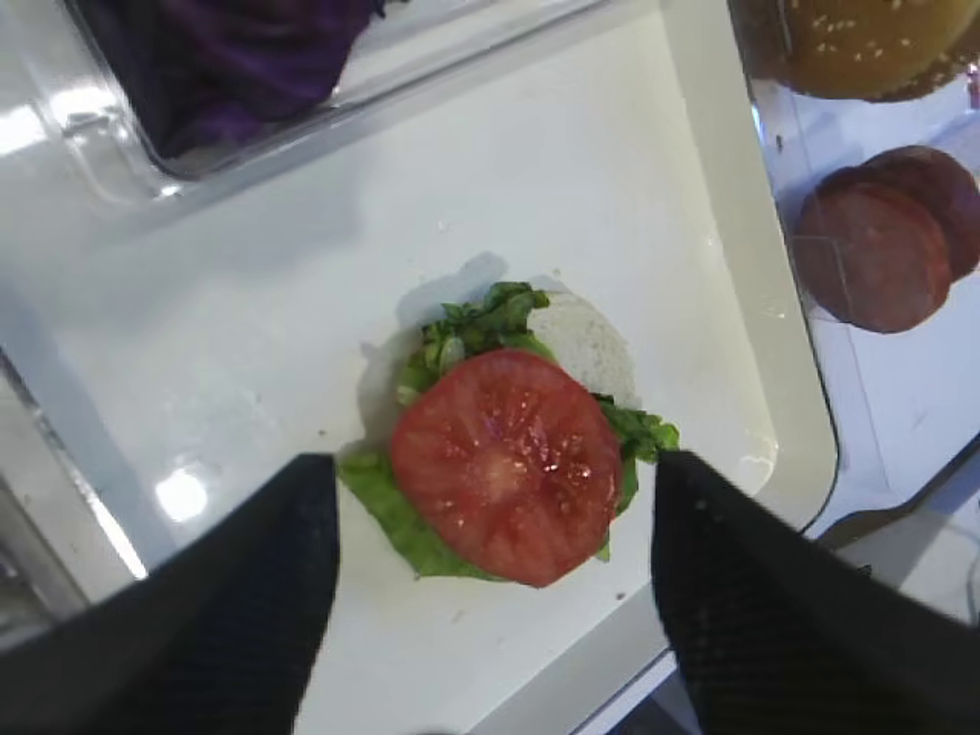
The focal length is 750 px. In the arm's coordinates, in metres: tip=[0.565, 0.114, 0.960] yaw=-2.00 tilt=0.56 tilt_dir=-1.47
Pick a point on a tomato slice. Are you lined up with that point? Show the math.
Tomato slice: at (506, 467)
Where the gripper would land: (296, 386)
Error right in the image ~ 0.054 m
Error up in the image ~ -0.025 m
Image right, in the arm's axes = (cos(yaw), sin(yaw)) = (cos(-2.00), sin(-2.00)) = (-0.416, -0.909)
Image up, in the arm's axes = (-sin(yaw), cos(yaw)) = (0.909, -0.416)
Move = error right * image right + error up * image up = 0.054 * (-0.416, -0.909) + (-0.025) * (0.909, -0.416) = (-0.045, -0.039) m
Target = tip + move = (0.565, 0.114) + (-0.045, -0.039) = (0.520, 0.075) m
Length of the move = sqrt((-0.045)**2 + (-0.039)**2) = 0.060 m
Lined up (within 0.02 m)? 0.060 >= 0.02, so no
